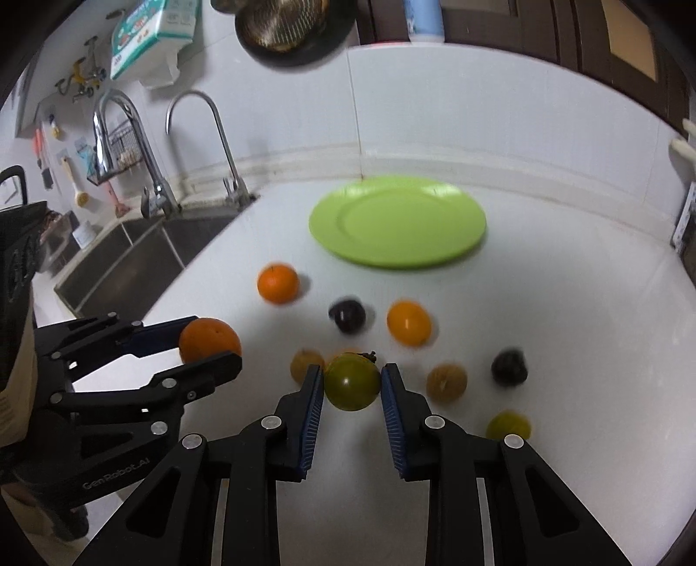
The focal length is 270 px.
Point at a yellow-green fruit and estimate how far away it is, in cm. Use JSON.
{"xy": [508, 425], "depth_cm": 12.5}
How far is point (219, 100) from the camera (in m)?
0.40
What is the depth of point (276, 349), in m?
0.22
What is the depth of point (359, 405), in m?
0.11
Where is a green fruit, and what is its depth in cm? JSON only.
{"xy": [351, 381], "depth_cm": 11.0}
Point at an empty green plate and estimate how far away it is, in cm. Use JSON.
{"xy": [396, 221], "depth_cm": 32.3}
